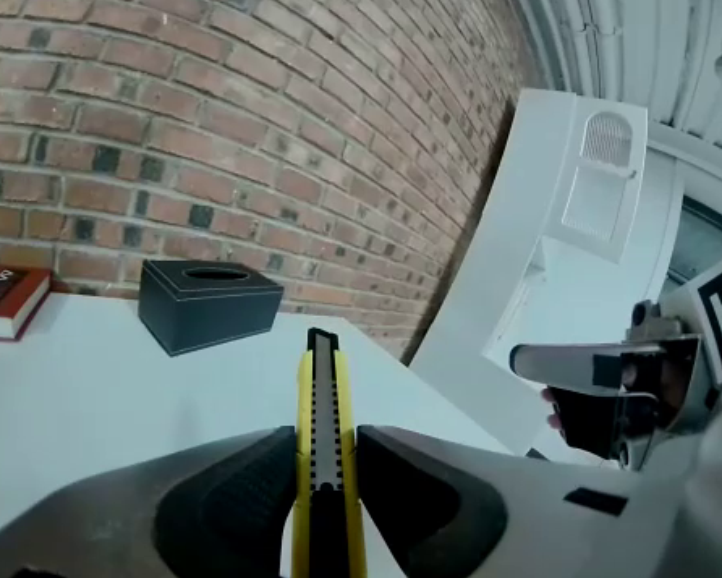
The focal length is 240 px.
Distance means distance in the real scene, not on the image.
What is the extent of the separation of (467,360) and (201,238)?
94.5 centimetres

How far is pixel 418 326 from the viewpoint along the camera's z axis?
3.613 feet

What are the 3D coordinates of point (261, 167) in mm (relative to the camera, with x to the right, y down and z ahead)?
(-178, -231, 409)

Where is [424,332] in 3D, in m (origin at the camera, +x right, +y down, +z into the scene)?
(0.313, 0.209, 1.178)

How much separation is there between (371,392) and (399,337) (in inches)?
25.71

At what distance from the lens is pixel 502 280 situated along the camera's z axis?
87.1 centimetres

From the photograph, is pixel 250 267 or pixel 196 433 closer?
pixel 196 433

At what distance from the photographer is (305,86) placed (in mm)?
395

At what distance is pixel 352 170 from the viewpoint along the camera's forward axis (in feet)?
1.803

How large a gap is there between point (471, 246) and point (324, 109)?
75.9 cm

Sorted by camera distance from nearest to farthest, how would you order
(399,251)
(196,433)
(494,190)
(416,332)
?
1. (196,433)
2. (399,251)
3. (494,190)
4. (416,332)

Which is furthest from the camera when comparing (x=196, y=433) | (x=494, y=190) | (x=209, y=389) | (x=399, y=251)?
(x=494, y=190)

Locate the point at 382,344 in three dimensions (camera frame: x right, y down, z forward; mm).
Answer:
(89, 217, 956)

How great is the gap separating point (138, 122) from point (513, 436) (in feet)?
4.151

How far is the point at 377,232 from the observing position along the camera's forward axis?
2.262 ft

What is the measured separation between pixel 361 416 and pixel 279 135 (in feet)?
1.650

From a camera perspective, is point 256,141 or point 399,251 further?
point 399,251

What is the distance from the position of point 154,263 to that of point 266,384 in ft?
0.772

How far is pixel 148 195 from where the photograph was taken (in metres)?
0.292

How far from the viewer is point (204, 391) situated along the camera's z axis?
0.756 feet

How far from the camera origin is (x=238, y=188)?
0.396m

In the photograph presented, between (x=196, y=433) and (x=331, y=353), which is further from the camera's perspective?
(x=196, y=433)

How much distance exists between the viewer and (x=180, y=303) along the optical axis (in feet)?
0.773
